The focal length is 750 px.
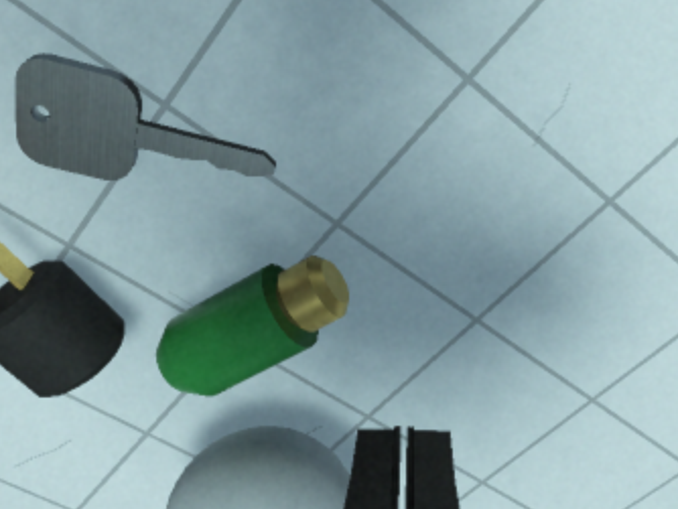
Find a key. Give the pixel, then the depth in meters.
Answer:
(106, 124), 0.180 meters

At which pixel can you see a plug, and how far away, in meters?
(250, 325), 0.186 meters

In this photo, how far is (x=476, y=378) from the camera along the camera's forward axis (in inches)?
8.70

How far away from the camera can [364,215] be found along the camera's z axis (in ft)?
0.634

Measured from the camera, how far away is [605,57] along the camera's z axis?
0.549ft

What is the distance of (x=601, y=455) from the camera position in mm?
236

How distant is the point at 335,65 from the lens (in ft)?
0.567

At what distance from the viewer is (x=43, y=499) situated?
260 millimetres

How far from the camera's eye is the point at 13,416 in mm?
239
